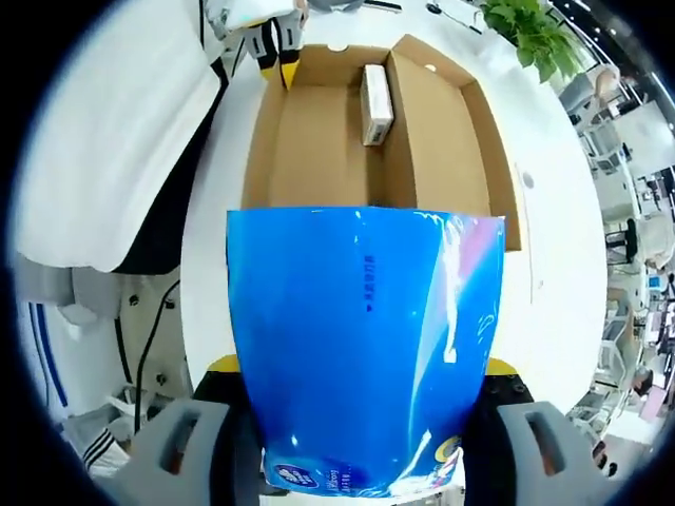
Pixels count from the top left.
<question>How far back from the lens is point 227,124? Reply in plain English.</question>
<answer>Close to 25.3 cm.</answer>
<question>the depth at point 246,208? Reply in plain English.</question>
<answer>17.1 cm or so.</answer>
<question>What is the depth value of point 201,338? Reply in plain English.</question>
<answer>Depth: 22.2 cm.</answer>
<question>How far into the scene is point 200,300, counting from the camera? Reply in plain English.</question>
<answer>The depth is 22.8 cm.</answer>
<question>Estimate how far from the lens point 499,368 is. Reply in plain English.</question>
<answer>Maybe 7.8 cm.</answer>
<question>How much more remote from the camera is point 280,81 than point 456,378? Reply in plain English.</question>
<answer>Roughly 15.5 cm farther from the camera.</answer>
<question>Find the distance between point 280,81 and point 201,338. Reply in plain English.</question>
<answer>Looks like 35.3 cm.</answer>
